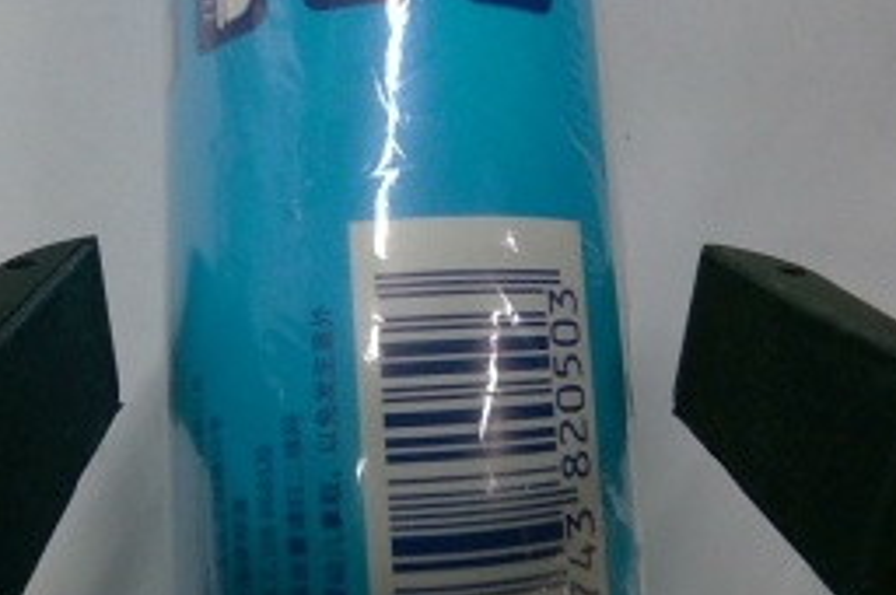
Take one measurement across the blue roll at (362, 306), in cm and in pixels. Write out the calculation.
Real size: about 4.8 cm
Opposite edges: (171, 315), (612, 295)
Size in pixels = sqrt((612 - 171)^2 + (315 - 295)^2) = 441 px
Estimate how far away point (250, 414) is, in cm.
7.5
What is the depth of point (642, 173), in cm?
13.6
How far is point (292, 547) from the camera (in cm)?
7.2
